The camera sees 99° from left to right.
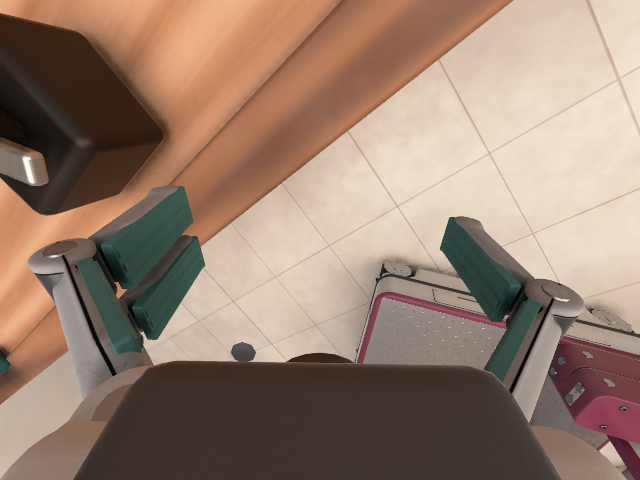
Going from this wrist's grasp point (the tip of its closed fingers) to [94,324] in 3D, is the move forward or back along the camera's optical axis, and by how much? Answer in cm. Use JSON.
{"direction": "back", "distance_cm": 7.7}

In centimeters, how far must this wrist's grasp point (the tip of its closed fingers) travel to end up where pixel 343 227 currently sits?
88.5

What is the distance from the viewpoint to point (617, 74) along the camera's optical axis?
2.154ft

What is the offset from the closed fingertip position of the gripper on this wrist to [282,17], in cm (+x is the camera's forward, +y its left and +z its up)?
(1.2, 2.0, 11.4)

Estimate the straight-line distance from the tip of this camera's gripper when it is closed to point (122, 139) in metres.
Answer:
0.128

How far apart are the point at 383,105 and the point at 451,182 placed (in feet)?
1.040

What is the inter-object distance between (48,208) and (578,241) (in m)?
1.170

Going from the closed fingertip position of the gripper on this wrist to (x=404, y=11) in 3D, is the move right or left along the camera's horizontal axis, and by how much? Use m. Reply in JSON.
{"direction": "right", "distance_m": 0.039}

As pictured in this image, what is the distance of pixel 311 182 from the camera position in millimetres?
968

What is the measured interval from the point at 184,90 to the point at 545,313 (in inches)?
8.47

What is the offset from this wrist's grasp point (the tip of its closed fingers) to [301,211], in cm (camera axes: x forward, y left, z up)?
(89.5, 7.0, 10.3)

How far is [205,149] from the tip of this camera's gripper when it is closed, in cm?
10.6

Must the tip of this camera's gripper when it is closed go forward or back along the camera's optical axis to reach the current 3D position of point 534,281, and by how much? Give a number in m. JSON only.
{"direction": "back", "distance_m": 0.044}

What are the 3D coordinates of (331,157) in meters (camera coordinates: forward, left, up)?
(0.913, -0.039, 0.277)

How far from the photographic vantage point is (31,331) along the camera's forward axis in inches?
14.10

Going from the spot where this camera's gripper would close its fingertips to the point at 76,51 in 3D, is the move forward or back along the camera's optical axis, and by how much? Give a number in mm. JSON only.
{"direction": "forward", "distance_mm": 25}

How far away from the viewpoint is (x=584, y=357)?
2.233 feet

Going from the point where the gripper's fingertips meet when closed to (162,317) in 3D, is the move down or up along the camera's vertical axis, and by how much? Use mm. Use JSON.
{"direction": "down", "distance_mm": 35}

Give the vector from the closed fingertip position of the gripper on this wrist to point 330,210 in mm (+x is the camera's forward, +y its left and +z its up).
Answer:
(863, -38, 104)

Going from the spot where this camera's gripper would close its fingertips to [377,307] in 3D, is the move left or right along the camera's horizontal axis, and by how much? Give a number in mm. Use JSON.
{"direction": "right", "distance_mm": 177}
